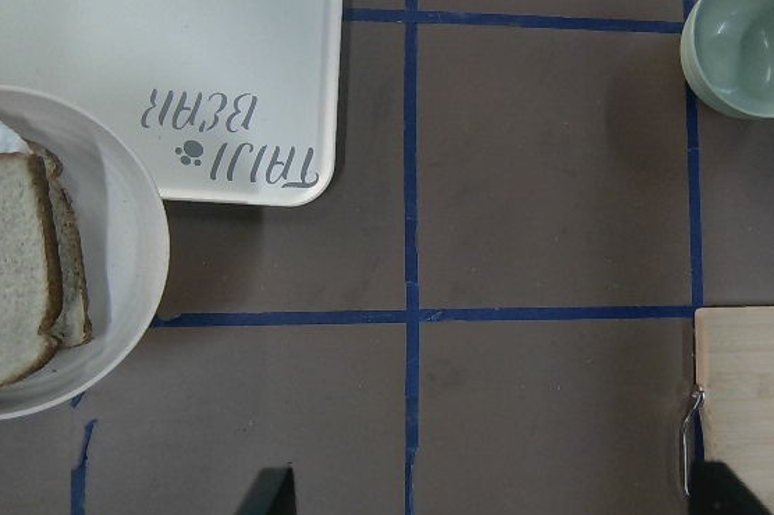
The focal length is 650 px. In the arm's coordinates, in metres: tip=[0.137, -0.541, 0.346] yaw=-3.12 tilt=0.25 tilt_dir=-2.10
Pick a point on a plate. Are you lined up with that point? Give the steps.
Plate: pixel (117, 202)
Spot straight below the gripper: (400, 366)
Offset right in the picture ≈ -0.193 m
Offset up in the picture ≈ 0.121 m
Picture right, in the arm's axes = (cos(yaw), sin(yaw)) = (cos(-3.12), sin(-3.12)) = (-1.000, -0.022)
Picture up, in the arm's axes = (-sin(yaw), cos(yaw)) = (0.022, -1.000)
Move = offset right · picture right + offset up · picture up = -0.193 · (-1.000, -0.022) + 0.121 · (0.022, -1.000) = (0.196, -0.117) m
Goal = tip + move = (0.137, -0.541) + (0.196, -0.117) = (0.333, -0.658) m
Length of the move = √(0.196² + (-0.117)²) = 0.228 m
Lined up (within 0.02 m)? 0.228 ≥ 0.02, so no
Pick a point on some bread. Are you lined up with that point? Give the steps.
Bread: pixel (27, 280)
Spot straight below the gripper: (400, 366)
Offset right in the picture ≈ -0.244 m
Offset up in the picture ≈ 0.068 m
Picture right, in the arm's axes = (cos(yaw), sin(yaw)) = (cos(-3.12), sin(-3.12)) = (-1.000, -0.022)
Picture up, in the arm's axes = (-sin(yaw), cos(yaw)) = (0.022, -1.000)
Move = offset right · picture right + offset up · picture up = -0.244 · (-1.000, -0.022) + 0.068 · (0.022, -1.000) = (0.245, -0.063) m
Goal = tip + move = (0.137, -0.541) + (0.245, -0.063) = (0.382, -0.604) m
Length of the move = √(0.245² + (-0.063)²) = 0.253 m
Lined up (within 0.02 m)? 0.253 ≥ 0.02, so no
